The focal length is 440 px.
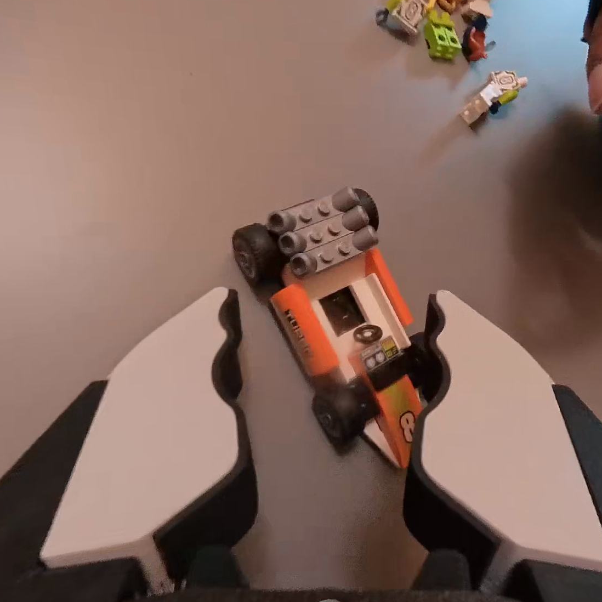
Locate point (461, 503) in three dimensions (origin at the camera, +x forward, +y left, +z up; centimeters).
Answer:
(6.4, -2.5, -3.1)

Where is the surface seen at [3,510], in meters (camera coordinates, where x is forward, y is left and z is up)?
(0.067, 0.043, -0.031)

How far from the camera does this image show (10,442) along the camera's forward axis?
0.133 meters

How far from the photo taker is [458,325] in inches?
4.15

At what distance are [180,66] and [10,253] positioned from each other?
0.095 meters

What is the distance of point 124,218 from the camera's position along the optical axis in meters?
0.160

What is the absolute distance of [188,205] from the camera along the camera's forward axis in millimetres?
169

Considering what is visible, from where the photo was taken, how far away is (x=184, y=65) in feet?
0.601

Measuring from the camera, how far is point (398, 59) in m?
0.226

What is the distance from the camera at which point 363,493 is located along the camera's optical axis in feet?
0.536

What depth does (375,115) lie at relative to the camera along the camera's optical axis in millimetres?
212

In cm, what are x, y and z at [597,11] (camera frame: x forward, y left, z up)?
(16.9, -11.6, 11.2)

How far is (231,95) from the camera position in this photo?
18.7cm
